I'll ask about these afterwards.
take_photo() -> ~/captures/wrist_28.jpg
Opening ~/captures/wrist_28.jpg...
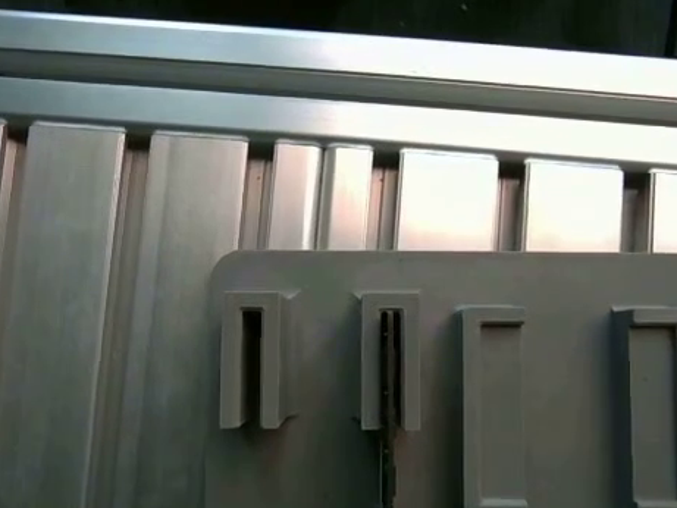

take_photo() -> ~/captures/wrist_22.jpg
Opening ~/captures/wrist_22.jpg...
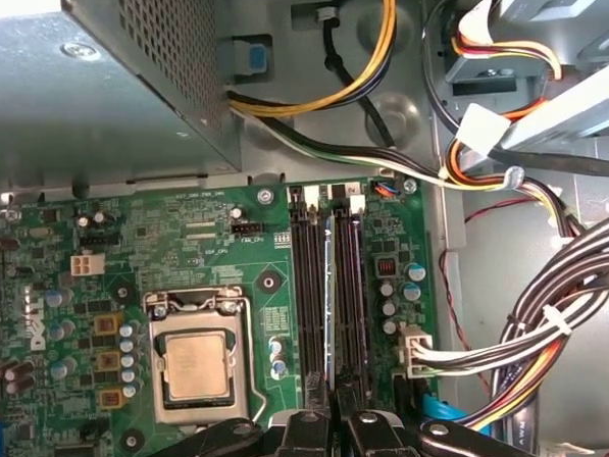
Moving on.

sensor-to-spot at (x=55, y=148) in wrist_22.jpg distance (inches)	5.8
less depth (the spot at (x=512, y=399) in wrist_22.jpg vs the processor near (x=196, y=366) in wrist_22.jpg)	spot at (x=512, y=399) in wrist_22.jpg
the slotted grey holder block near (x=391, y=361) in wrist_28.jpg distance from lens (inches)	5.8
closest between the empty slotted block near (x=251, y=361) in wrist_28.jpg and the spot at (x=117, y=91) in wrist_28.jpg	empty slotted block near (x=251, y=361) in wrist_28.jpg
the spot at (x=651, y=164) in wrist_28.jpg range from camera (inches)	7.3
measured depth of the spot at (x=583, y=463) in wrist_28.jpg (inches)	6.5
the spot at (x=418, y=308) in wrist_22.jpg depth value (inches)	7.8
